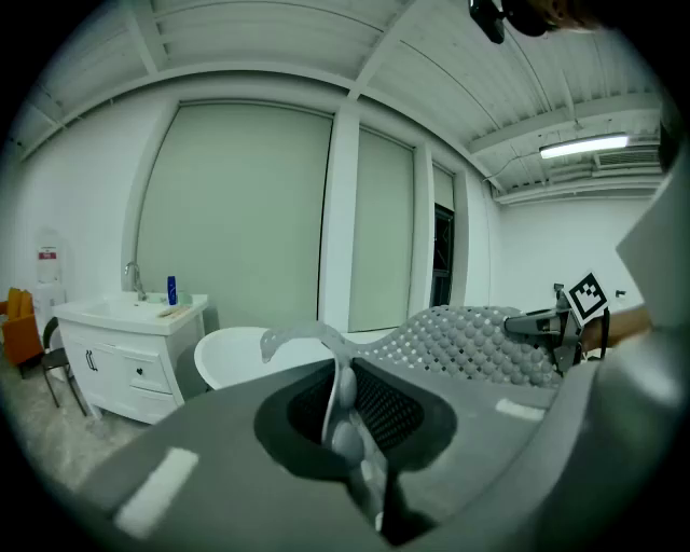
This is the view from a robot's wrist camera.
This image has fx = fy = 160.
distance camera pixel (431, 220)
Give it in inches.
55.7in
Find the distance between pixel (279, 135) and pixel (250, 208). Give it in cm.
66.5cm
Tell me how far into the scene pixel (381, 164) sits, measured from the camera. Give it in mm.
1360mm
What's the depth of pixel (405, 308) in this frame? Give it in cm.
157.7cm
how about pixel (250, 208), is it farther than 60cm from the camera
yes
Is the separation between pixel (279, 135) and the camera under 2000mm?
yes
